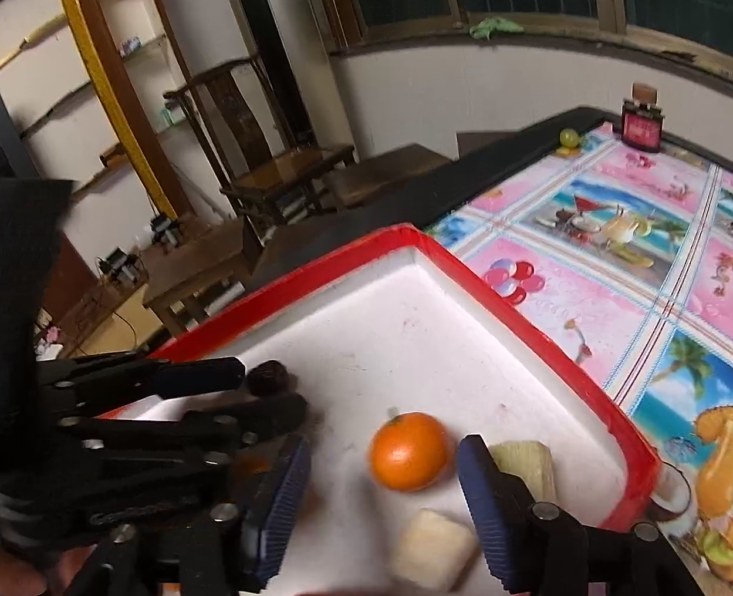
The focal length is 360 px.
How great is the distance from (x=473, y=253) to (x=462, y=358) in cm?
10.0

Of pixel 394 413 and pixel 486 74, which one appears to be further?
pixel 486 74

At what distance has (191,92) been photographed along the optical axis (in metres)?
1.201

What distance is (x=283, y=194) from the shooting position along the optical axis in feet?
4.139

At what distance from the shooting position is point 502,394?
162mm

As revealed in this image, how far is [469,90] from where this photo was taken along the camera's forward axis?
1262 millimetres

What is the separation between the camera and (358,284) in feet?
0.784

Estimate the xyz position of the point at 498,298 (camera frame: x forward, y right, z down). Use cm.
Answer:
(17.2, 6.5, -0.1)

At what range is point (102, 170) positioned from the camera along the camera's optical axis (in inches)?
53.74

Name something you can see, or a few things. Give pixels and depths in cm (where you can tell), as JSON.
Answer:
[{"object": "patterned tablecloth", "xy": [724, 309]}, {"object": "small green ball", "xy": [570, 137], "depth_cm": 35.3}, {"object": "orange", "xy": [410, 451], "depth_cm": 12.5}]

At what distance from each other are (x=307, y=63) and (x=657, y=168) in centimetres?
166.5

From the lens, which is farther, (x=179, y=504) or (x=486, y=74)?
(x=486, y=74)

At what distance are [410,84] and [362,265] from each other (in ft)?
5.143

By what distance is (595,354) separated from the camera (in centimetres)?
16.8

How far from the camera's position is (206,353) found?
21.3 cm

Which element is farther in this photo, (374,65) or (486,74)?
(374,65)

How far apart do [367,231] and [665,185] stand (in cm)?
32.6

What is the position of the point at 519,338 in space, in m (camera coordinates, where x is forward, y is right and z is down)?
(0.165, 0.075, 0.018)
